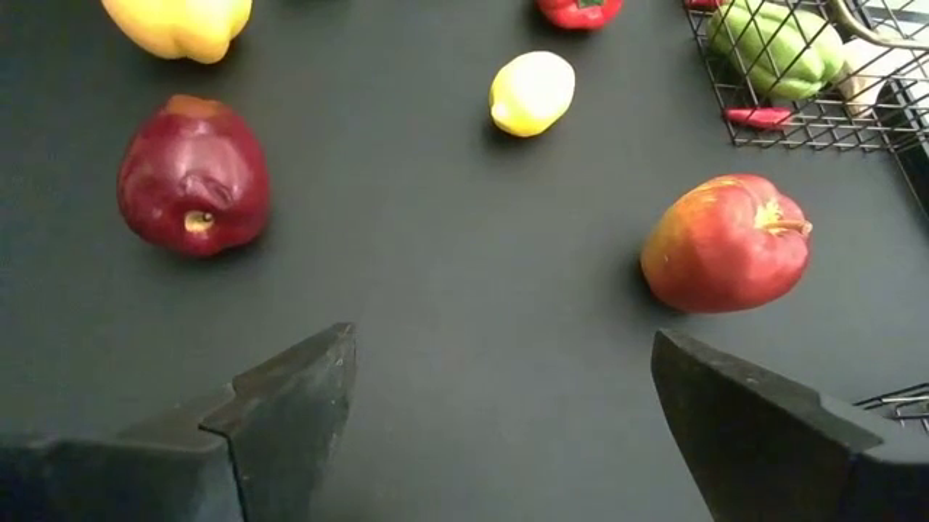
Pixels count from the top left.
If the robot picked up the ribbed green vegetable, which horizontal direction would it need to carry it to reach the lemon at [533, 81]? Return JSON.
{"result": "left"}

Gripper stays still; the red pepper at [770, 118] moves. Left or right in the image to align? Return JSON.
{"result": "left"}

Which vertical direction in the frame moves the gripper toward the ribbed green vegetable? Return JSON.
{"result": "up"}

